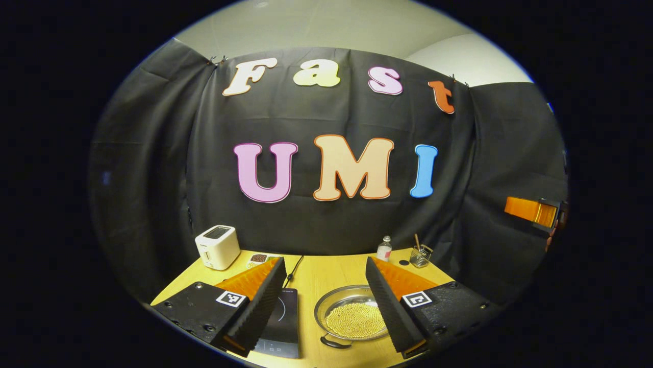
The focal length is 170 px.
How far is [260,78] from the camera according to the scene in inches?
25.76

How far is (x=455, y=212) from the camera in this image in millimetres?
768

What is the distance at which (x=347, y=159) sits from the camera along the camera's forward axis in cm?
66.5

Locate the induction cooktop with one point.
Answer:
(280,322)

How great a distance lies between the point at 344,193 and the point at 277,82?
2.389 ft

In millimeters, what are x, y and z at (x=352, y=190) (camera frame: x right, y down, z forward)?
(108, 17, 687)

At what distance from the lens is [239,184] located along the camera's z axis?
0.703 m

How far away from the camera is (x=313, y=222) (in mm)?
722

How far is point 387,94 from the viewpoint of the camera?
0.645 meters

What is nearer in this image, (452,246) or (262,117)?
(262,117)

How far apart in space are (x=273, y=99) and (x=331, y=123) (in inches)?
12.88

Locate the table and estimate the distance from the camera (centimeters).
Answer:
[326, 271], 62.7 centimeters

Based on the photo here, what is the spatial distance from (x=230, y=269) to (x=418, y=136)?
111.3cm

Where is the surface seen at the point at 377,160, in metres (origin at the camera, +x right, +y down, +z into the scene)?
(0.220, -0.128, 0.673)

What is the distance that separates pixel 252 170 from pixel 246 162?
5.2 centimetres

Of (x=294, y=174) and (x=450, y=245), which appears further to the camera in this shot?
(x=450, y=245)

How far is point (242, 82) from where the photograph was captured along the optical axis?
659 millimetres

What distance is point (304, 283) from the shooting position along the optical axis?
532 mm
